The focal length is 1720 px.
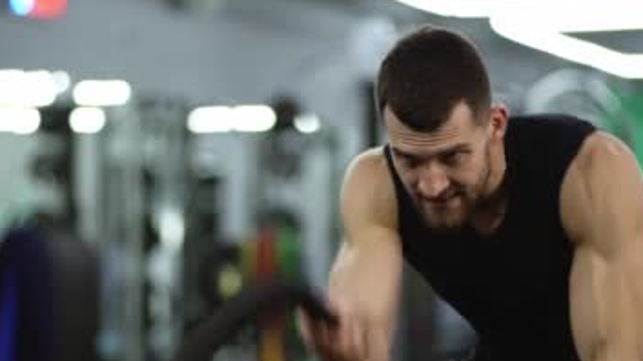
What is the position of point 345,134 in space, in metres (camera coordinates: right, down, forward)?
(0.15, -0.29, 10.58)

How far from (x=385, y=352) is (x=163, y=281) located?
653 centimetres

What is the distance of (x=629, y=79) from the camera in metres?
13.2

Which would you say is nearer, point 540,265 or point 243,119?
point 540,265

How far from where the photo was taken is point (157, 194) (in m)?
8.42

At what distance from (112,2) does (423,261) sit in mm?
5878

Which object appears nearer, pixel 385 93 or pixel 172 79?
pixel 385 93

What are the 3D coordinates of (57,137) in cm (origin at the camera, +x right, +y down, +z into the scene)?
(-120, -20, 780)

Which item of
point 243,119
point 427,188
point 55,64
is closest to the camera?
point 427,188

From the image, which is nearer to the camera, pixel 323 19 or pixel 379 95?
pixel 379 95

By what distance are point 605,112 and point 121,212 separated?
259cm

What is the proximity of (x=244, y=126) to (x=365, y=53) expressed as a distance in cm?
111

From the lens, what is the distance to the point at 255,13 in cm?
949

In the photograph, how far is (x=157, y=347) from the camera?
854 cm

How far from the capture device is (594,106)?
913 centimetres

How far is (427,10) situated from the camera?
30.1 ft

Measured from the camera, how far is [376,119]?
7244mm

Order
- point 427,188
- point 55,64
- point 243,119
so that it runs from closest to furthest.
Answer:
point 427,188, point 55,64, point 243,119

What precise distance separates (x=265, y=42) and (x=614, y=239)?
24.3 ft

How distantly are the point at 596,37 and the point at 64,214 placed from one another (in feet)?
16.0

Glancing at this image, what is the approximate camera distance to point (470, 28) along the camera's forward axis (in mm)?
11099

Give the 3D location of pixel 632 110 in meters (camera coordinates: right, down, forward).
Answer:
(2.60, -0.58, 14.43)

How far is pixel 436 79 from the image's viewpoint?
211 centimetres
